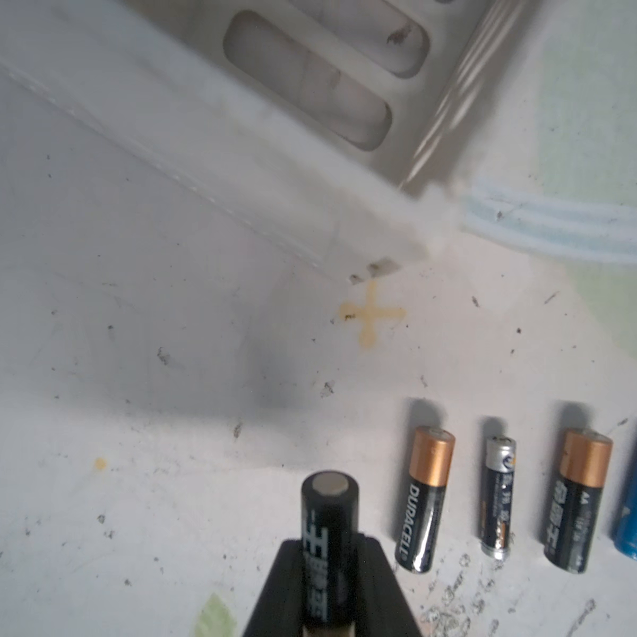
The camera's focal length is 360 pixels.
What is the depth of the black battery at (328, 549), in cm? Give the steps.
True span ≈ 1.2 cm
Edges: (301, 549), (352, 549)
Apparent span = 352 − 301 = 51 px
Depth = focal length × true span ÷ apparent span = 360 × 1.2 ÷ 51 = 8.5 cm
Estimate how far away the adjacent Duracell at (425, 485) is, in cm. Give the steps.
True span ≈ 5.0 cm
Edges: (409, 572), (436, 427)
Apparent span = √((436 − 409)² + (572 − 427)²) = 147 px
Depth = focal length × true span ÷ apparent span = 360 × 5.0 ÷ 147 = 12.2 cm
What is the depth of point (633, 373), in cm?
13.5
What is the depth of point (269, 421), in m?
0.13
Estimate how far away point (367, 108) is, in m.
0.12
